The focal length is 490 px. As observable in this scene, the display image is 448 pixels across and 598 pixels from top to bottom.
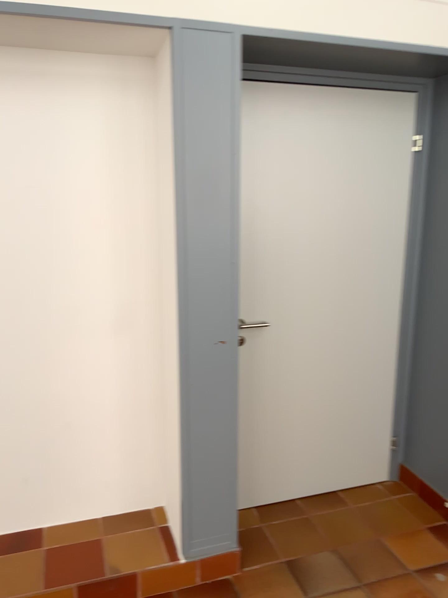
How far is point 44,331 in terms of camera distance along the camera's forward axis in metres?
2.12

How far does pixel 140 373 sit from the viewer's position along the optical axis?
7.51 ft

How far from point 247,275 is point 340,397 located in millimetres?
886

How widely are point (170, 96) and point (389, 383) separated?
1.94 metres

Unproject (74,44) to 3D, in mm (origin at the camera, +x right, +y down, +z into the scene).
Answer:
(-546, -912, 1821)

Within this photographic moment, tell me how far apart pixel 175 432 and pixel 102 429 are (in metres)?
0.45

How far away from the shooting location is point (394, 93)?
241 centimetres

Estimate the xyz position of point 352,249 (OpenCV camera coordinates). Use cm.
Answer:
(66, -22, 252)

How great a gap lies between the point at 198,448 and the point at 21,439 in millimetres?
800

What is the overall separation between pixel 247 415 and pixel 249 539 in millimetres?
570

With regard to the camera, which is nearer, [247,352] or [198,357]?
[198,357]

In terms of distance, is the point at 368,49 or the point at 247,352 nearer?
the point at 368,49

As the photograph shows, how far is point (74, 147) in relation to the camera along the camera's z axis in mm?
2014

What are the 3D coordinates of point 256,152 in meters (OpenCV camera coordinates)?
(0.15, -0.64, 2.27)

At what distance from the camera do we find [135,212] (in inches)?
84.5

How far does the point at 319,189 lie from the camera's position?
2398mm

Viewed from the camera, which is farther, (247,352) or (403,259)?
(403,259)

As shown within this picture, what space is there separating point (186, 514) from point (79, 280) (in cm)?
107

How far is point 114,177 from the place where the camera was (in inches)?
82.3

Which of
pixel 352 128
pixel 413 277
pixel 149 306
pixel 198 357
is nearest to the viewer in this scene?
pixel 198 357

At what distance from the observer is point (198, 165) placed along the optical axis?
1795 millimetres

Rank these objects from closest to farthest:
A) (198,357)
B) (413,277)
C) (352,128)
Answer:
(198,357), (352,128), (413,277)

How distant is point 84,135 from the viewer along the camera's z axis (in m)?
2.02
